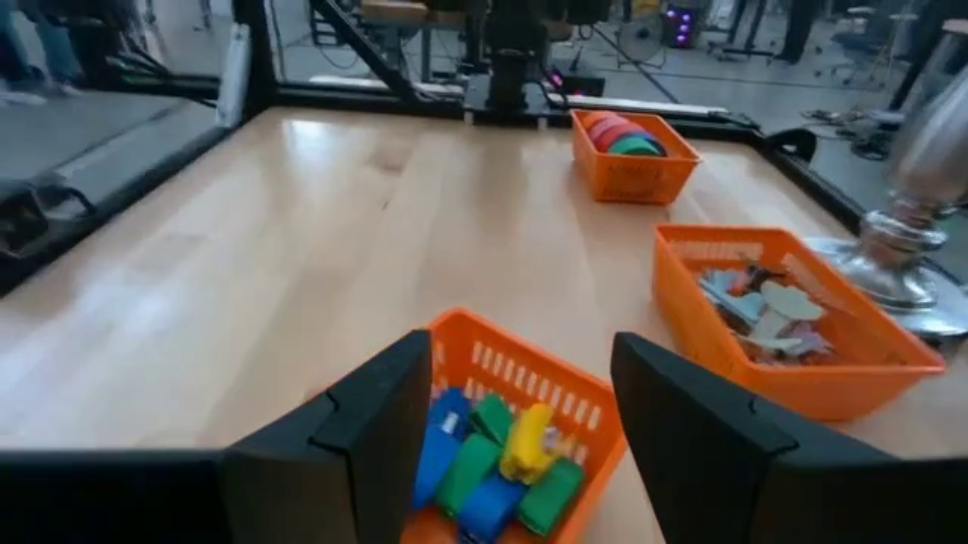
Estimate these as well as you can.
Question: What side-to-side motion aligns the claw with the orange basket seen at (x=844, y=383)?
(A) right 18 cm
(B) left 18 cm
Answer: A

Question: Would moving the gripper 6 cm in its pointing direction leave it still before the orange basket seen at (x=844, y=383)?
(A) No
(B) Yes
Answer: B

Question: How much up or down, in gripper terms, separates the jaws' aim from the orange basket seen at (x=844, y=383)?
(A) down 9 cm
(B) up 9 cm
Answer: A

